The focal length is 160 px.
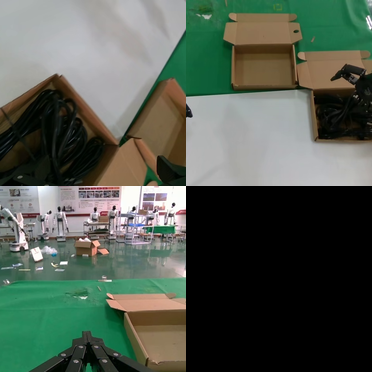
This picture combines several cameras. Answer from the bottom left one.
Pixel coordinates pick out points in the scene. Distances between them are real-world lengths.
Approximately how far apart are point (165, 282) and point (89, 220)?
16.384ft

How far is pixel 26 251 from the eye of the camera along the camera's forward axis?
447.9 cm

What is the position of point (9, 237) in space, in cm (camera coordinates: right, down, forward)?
(-301.9, -151.2, 540.1)

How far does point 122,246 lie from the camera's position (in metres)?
5.040

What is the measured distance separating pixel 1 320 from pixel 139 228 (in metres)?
5.666

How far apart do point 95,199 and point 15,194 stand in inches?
104.82

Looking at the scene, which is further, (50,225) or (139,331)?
(50,225)

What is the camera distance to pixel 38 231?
558.3 cm

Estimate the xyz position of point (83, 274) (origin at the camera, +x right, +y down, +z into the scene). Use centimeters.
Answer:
(-17.5, -8.2, 293.2)

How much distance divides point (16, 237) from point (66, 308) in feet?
14.761

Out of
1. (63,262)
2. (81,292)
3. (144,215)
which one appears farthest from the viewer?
(144,215)

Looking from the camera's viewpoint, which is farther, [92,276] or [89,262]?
[89,262]

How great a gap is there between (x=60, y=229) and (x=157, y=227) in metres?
3.260

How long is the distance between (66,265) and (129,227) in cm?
312.8

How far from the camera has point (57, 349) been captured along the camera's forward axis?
1.257 ft

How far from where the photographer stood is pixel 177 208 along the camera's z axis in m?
5.599

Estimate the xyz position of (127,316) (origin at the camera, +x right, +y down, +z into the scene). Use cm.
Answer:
(9.6, 10.5, 44.3)

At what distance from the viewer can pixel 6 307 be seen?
1.825 feet

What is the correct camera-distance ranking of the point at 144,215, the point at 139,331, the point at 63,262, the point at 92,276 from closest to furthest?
1. the point at 139,331
2. the point at 92,276
3. the point at 63,262
4. the point at 144,215

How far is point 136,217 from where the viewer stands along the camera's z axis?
16.269 feet

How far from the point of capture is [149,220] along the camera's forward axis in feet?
16.127

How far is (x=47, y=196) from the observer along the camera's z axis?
516.0 cm

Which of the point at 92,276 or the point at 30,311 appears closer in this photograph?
the point at 30,311
